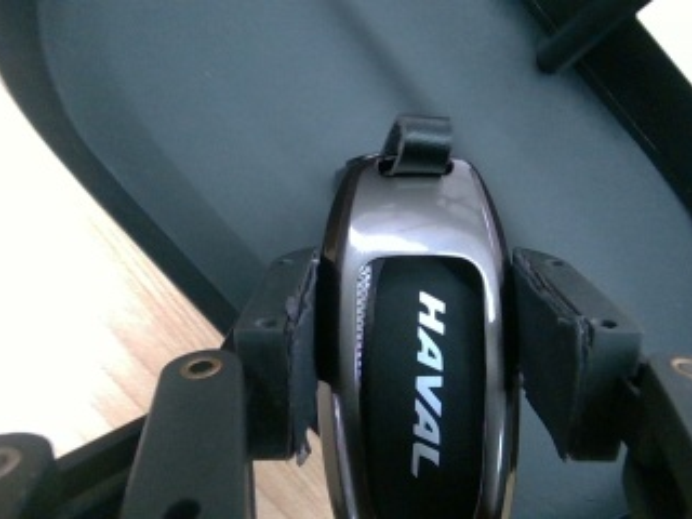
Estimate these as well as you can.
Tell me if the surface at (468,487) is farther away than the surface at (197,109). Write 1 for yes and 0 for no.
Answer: 0
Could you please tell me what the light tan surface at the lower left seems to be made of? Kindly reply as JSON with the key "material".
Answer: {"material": "wood or wood-look laminate"}
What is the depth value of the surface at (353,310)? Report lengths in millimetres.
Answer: 82
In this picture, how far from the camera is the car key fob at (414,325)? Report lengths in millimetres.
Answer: 80
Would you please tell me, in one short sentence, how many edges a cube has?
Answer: A cube has 12 edges.
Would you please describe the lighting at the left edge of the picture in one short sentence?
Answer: The left edge is very bright and looks overexposed.
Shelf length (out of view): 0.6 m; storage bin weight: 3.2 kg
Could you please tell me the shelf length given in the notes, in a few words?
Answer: 0.6 m
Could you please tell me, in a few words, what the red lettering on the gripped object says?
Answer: The lettering is white; it says "HAVAL".
